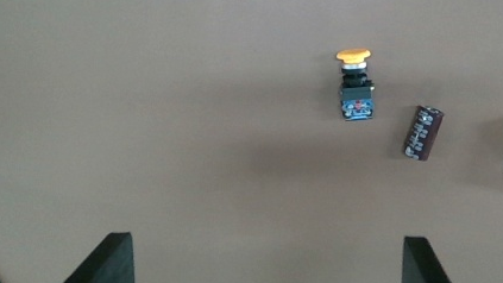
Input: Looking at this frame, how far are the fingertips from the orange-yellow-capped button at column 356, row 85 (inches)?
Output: approx 14.8 in
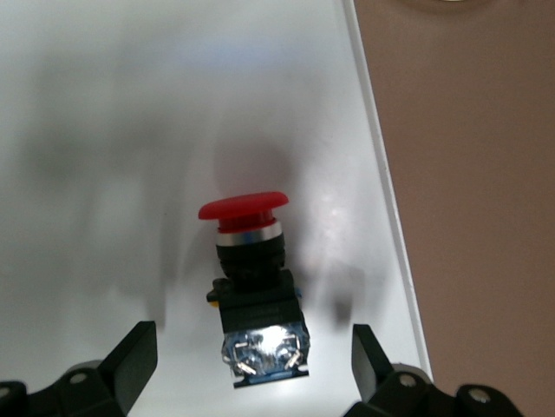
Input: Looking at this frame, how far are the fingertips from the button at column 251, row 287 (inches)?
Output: approx 1.5 in
